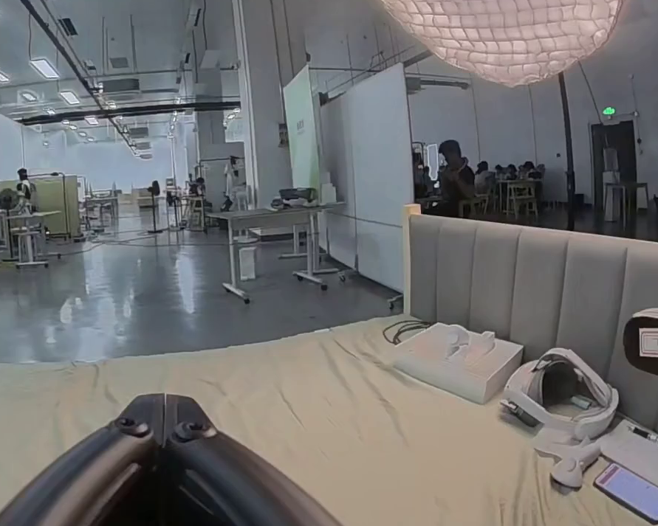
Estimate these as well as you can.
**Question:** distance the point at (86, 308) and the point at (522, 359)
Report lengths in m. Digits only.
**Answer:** 3.26

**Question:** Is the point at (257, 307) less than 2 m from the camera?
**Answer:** No.

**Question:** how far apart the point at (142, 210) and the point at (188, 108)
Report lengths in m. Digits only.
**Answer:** 2.01

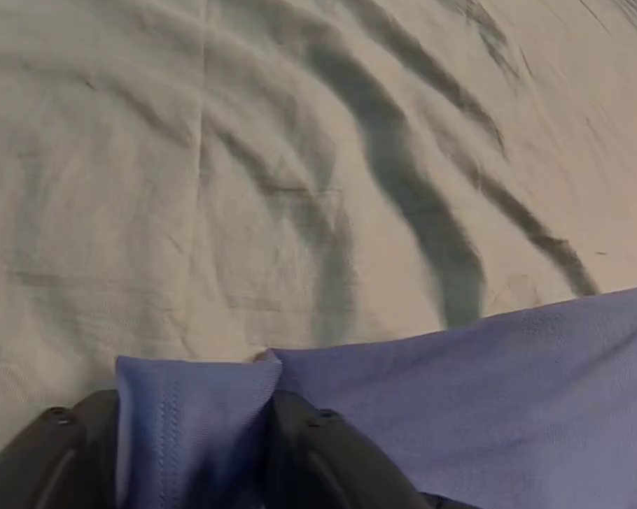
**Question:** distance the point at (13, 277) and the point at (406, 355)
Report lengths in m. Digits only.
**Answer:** 0.13

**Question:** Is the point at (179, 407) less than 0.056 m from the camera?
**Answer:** No.

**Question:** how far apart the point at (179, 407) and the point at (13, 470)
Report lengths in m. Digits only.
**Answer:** 0.04

